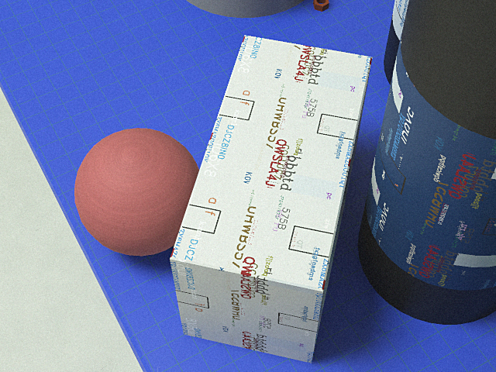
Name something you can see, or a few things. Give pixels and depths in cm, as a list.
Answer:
- ball [135,191]: 38.7 cm
- box [270,198]: 36.0 cm

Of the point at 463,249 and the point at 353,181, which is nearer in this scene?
the point at 463,249

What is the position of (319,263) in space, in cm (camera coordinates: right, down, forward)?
(3.0, 3.3, 34.2)

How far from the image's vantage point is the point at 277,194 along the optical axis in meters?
0.361

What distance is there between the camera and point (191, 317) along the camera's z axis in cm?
39.1

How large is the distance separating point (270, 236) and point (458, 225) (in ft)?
0.260

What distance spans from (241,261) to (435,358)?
0.127 metres

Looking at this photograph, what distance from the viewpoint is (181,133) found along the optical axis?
0.484 metres

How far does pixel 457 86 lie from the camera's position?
27.7 cm

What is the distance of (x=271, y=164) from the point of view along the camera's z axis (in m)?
0.370

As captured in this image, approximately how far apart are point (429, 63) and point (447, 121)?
2.3 cm

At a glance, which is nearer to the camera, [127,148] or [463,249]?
[463,249]

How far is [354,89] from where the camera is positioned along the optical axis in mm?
395

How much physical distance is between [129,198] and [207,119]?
11.7 cm

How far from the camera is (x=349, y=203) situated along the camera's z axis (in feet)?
1.494

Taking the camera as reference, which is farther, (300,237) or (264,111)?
(264,111)

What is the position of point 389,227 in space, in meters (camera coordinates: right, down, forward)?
(0.066, 0.019, 0.374)

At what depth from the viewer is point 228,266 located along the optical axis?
1.119ft
